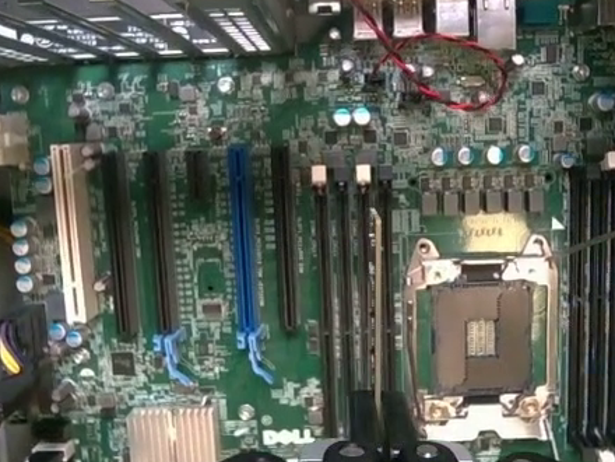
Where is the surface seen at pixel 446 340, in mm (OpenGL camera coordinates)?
(70, -55, -277)

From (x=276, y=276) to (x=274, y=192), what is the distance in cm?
4.3

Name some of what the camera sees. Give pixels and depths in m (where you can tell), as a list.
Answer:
- red wire [431,93]
- ram [376,308]
- socket [478,328]: 0.276 m

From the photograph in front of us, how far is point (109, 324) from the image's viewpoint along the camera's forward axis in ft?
0.943

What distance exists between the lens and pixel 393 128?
0.864 feet

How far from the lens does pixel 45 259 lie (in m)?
0.283

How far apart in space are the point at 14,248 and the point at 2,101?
0.072 metres

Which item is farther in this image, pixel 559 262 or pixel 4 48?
pixel 559 262

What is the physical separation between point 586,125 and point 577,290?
81mm

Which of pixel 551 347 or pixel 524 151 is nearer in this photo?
pixel 524 151

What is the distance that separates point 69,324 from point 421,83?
0.694ft

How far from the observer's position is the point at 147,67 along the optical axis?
0.872ft

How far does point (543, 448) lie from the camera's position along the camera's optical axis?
28.4cm

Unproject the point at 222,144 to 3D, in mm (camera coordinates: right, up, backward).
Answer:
(-41, 42, -270)

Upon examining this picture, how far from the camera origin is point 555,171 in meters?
0.262

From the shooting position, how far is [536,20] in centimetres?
24.3

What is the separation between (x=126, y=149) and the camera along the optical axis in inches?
10.73

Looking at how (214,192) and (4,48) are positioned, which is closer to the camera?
(4,48)
